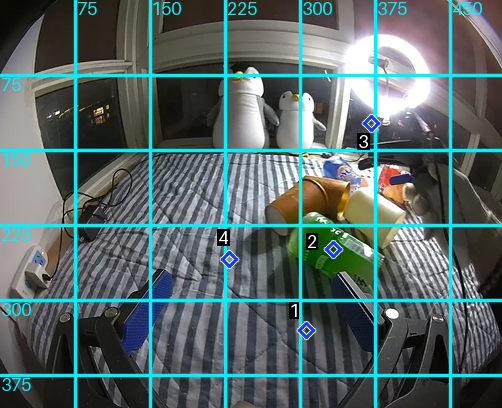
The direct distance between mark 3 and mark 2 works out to 0.557 metres.
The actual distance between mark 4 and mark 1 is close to 0.138 metres.
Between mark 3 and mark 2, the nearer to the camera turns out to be mark 2.
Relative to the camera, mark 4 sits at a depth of 0.260 metres.
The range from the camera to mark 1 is 0.179 metres.
